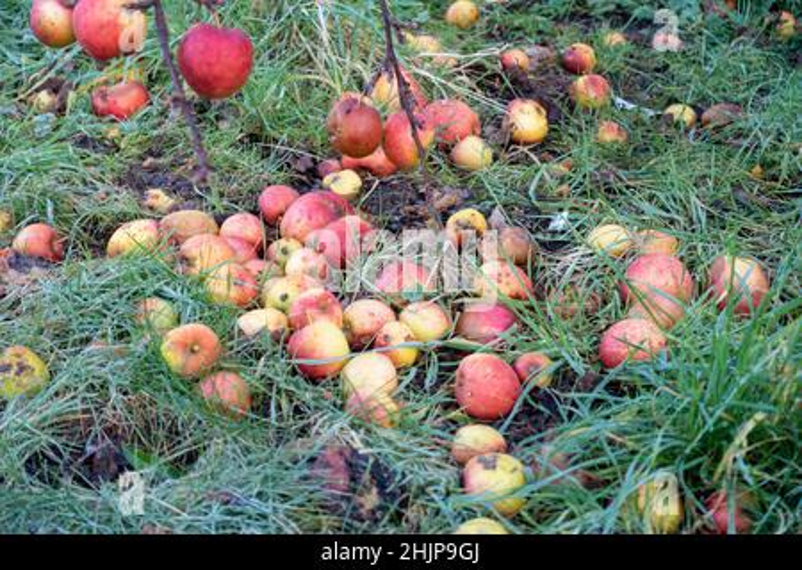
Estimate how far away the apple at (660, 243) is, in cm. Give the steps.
Opposite edges: (636, 240), (679, 243)
Physical span ≈ 12.6 cm
Apparent span = √((679 - 636)² + (243 - 240)²) = 43 px
Focal length ≈ 1080 px
Distance = focal length · physical span / apparent span = 1080 · 12.6 / 43 = 316.5 cm
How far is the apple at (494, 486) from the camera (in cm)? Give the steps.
Opposite edges: (463, 482), (525, 482)
Physical span ≈ 13.9 cm
Apparent span = 525 - 463 = 62 px
Distance = focal length · physical span / apparent span = 1080 · 13.9 / 62 = 242.1 cm
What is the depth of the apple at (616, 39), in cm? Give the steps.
Opposite edges: (602, 40), (626, 39)
Physical span ≈ 10.4 cm
Apparent span = √((626 - 602)² + (40 - 39)²) = 24 px
Distance = focal length · physical span / apparent span = 1080 · 10.4 / 24 = 468.0 cm
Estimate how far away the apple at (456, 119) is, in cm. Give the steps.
Opposite edges: (432, 127), (475, 111)
Physical span ≈ 16.5 cm
Apparent span = √((475 - 432)² + (127 - 111)²) = 46 px
Distance = focal length · physical span / apparent span = 1080 · 16.5 / 46 = 387.4 cm
